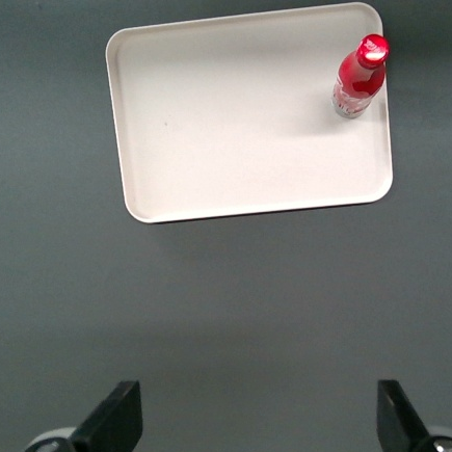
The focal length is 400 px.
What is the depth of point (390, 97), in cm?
52.6
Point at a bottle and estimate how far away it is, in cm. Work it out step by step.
Pixel: (357, 77)
Edges: (341, 63), (380, 87)
Span in pixels = √((380 − 341)² + (87 − 63)²) = 46 px
Actual span ≈ 4.9 cm
Distance = focal length × actual span ÷ span in pixels = 400 × 4.9 ÷ 46 = 42.6 cm
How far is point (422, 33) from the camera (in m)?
0.52
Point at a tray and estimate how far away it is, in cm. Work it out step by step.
Pixel: (234, 125)
Edges: (114, 126), (386, 100)
Span in pixels = √((386 − 114)² + (126 − 100)²) = 273 px
Actual span ≈ 36.2 cm
Distance = focal length × actual span ÷ span in pixels = 400 × 36.2 ÷ 273 = 53.0 cm
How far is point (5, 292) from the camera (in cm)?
55.9
